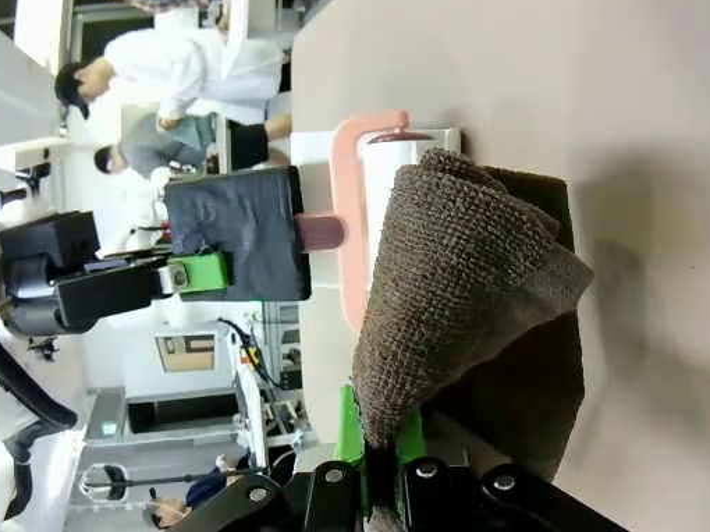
[request] Please estimate how far the spot at pixel x=503, y=431 lies from the spot at pixel x=588, y=110. Answer in centimeters. No need to be exact. Answer in a sentence.
[reply] A straight line from the spot at pixel x=503, y=431 to the spot at pixel x=588, y=110 would be 14 centimetres long.
[request] what depth is the spot at pixel x=588, y=110 at
Answer in centimeters. No need to be exact. Answer in a sentence.
[reply] The picture puts the spot at pixel x=588, y=110 at a depth of 20 centimetres.
[request] What's the straight distance from the spot at pixel x=551, y=503 over to the spot at pixel x=38, y=503? Answer in centimeters. No need to be exact. Answer in a sentence.
[reply] Measured in 3D, the distance from the spot at pixel x=551, y=503 to the spot at pixel x=38, y=503 is 439 centimetres.
[request] In terms of depth, which comes first from the camera: the spot at pixel x=551, y=503 or the spot at pixel x=38, y=503? Answer in a sentence.
[reply] Of the spot at pixel x=551, y=503 and the spot at pixel x=38, y=503, the lower depth value goes to the spot at pixel x=551, y=503.
[request] how far away is the spot at pixel x=503, y=431 from the camera in this shot
Answer in centimeters. No need to be exact. Answer in a sentence.
[reply] The camera depth at the spot at pixel x=503, y=431 is 14 centimetres.
[request] How far back from the lens is the spot at pixel x=70, y=524? Answer in centimeters. No need to be exact. Answer in a sentence.
[reply] The spot at pixel x=70, y=524 lies at roughly 347 centimetres from the camera.
[request] Looking at this photo, what's the depth of the spot at pixel x=433, y=376? Answer in centimeters. No need to be exact. Answer in a sentence.
[reply] Relative to the camera, the spot at pixel x=433, y=376 sits at a depth of 11 centimetres.
